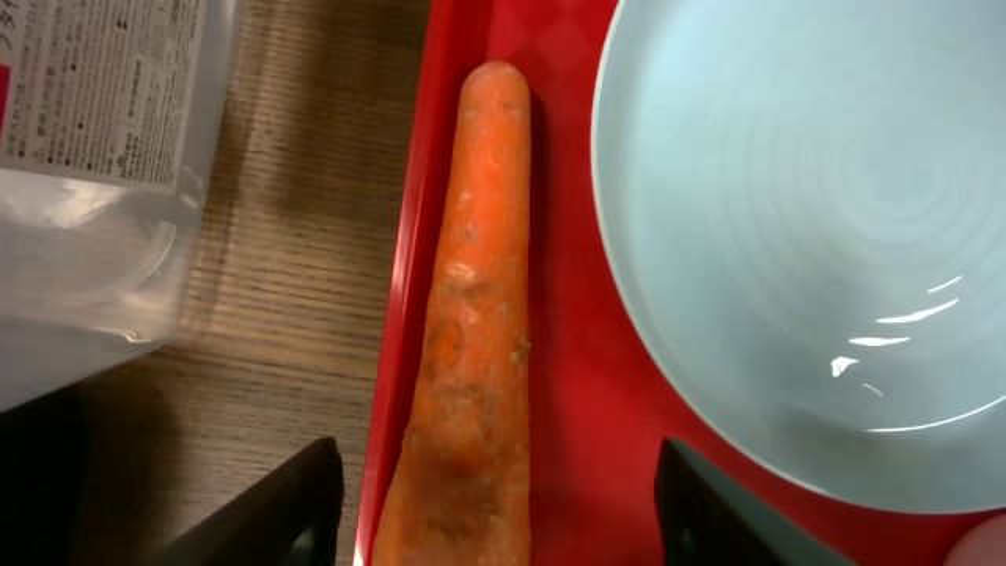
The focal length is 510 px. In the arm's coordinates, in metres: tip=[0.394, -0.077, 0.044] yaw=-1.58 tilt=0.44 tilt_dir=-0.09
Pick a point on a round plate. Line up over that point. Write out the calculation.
Round plate: pixel (802, 115)
Spot straight below the gripper: (495, 429)
Gap right in the picture: about 0.086 m
Gap up in the picture: about 0.082 m
Picture right, in the arm's axes = (cos(yaw), sin(yaw)) = (cos(-1.58), sin(-1.58)) = (-0.009, -1.000)
Picture up, in the arm's axes = (-sin(yaw), cos(yaw)) = (1.000, -0.009)
Move = gap right * picture right + gap up * picture up = 0.086 * (-0.009, -1.000) + 0.082 * (1.000, -0.009) = (0.081, -0.087) m
Goal = tip + move = (0.394, -0.077) + (0.081, -0.087) = (0.475, -0.164) m
Length of the move = sqrt(0.081^2 + (-0.087)^2) = 0.119 m
Lined up to begin with (within 0.02 m)? 0.119 >= 0.02, so no
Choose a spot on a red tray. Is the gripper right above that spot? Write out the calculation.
Red tray: pixel (609, 407)
Spot straight below the gripper: (495, 429)
Gap right in the picture: about 0.033 m
Gap up in the picture: about -0.003 m
Picture right, in the arm's axes = (cos(yaw), sin(yaw)) = (cos(-1.58), sin(-1.58)) = (-0.009, -1.000)
Picture up, in the arm's axes = (-sin(yaw), cos(yaw)) = (1.000, -0.009)
Move = gap right * picture right + gap up * picture up = 0.033 * (-0.009, -1.000) + (-0.003) * (1.000, -0.009) = (-0.003, -0.033) m
Goal = tip + move = (0.394, -0.077) + (-0.003, -0.033) = (0.391, -0.110) m
Length of the move = sqrt((-0.003)^2 + (-0.033)^2) = 0.033 m
Lined up (within 0.02 m)? 0.033 >= 0.02, so no
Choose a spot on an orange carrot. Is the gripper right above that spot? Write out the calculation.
Orange carrot: pixel (456, 521)
Spot straight below the gripper: (495, 429)
Gap right in the picture: about -0.009 m
Gap up in the picture: about -0.020 m
Picture right, in the arm's axes = (cos(yaw), sin(yaw)) = (cos(-1.58), sin(-1.58)) = (-0.009, -1.000)
Picture up, in the arm's axes = (-sin(yaw), cos(yaw)) = (1.000, -0.009)
Move = gap right * picture right + gap up * picture up = -0.009 * (-0.009, -1.000) + (-0.020) * (1.000, -0.009) = (-0.020, 0.009) m
Goal = tip + move = (0.394, -0.077) + (-0.020, 0.009) = (0.374, -0.068) m
Length of the move = sqrt((-0.020)^2 + 0.009^2) = 0.022 m
Lined up (within 0.02 m)? 0.022 >= 0.02, so no
